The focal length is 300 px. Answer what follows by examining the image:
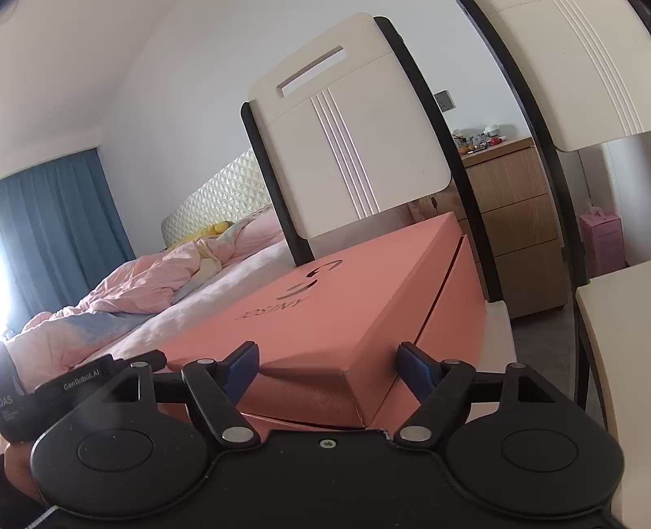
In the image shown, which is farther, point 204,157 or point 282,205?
point 204,157

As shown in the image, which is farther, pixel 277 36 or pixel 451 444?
pixel 277 36

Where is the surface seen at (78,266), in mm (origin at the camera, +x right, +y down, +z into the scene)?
(-2242, -71, 2004)

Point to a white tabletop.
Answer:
[618,325]

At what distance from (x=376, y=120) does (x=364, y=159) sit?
0.214 feet

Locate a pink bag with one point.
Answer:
(601, 240)

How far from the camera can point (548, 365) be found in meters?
0.664

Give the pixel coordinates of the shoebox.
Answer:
[346, 309]

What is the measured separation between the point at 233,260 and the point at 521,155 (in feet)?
3.448

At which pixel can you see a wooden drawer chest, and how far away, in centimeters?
(517, 227), 75.5 centimeters

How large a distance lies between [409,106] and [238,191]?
1.335m

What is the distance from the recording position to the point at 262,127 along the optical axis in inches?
20.21

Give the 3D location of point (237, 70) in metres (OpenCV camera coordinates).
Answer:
(-0.524, -1.138, 1.359)

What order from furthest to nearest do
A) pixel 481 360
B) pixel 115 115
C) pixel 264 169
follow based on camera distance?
pixel 115 115 > pixel 264 169 > pixel 481 360

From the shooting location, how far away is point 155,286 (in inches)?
29.74

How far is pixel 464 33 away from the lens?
85.4cm

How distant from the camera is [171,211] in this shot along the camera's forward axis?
2.016m

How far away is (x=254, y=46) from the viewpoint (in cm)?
125.8

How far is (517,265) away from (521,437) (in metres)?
0.922

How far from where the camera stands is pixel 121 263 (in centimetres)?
242.7

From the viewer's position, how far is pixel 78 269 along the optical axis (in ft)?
6.557
